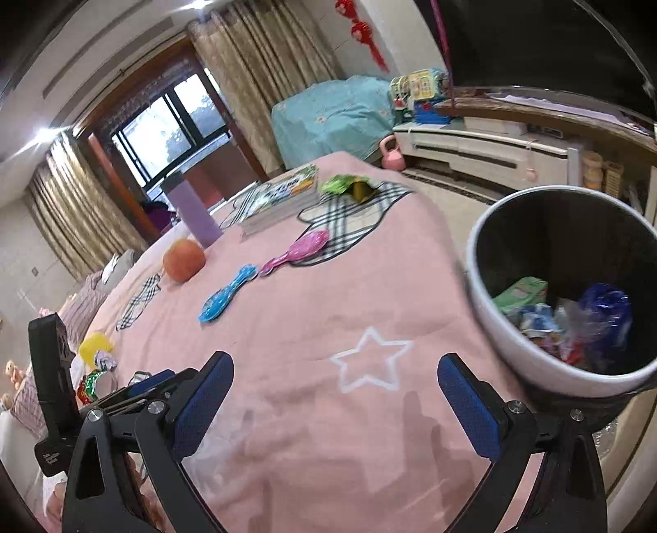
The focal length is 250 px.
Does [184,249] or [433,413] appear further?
[184,249]

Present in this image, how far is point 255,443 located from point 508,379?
0.579 feet

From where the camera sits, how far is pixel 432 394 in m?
0.132

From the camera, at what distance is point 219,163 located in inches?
127.36

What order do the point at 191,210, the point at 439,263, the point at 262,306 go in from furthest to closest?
the point at 191,210 > the point at 262,306 > the point at 439,263

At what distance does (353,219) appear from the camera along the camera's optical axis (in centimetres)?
32.4

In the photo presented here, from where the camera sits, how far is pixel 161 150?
2832 mm

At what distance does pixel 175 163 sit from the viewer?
3.031m

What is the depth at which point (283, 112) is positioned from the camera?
1.764m

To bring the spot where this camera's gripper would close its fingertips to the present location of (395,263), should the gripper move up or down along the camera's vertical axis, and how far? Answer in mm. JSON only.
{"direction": "up", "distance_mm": 53}

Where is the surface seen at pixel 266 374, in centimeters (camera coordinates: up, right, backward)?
(-7.9, -5.8, -20.1)

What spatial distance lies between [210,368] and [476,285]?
0.507 feet

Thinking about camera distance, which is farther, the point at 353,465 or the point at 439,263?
the point at 439,263

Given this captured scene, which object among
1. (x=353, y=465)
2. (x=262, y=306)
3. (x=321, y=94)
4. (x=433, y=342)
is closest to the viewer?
(x=353, y=465)

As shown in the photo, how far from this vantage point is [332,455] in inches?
5.10

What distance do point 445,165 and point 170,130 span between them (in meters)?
3.824

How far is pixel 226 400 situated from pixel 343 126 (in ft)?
5.338

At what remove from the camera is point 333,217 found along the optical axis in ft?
1.154

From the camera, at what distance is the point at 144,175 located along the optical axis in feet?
9.443

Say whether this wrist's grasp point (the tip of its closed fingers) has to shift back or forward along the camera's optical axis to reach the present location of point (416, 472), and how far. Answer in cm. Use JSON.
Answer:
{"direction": "back", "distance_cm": 2.6}

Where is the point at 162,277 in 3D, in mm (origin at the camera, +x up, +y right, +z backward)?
(11, -448, -554)

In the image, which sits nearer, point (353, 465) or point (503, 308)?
point (353, 465)

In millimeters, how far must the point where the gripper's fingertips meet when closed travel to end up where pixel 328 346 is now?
69

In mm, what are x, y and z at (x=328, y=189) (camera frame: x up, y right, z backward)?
(143, -8, -376)

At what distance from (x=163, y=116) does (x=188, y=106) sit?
0.431 metres

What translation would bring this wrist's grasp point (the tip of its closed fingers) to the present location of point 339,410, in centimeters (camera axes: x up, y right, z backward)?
(-4.9, 0.2, -2.2)

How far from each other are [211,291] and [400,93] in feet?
5.282
